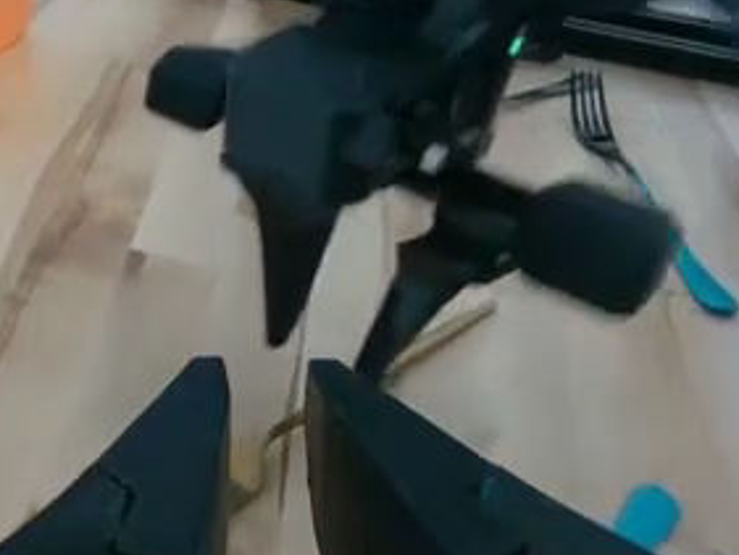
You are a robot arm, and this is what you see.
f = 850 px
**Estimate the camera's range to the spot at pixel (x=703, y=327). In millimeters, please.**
455 millimeters.

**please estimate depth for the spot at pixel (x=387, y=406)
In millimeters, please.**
93 millimeters.

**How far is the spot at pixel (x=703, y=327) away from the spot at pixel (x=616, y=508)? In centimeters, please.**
13.8 centimeters.

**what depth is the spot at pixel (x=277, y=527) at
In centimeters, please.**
30.3 centimeters.

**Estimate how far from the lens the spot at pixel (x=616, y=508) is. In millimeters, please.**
353 millimeters.

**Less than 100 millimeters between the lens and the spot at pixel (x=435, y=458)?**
Yep.

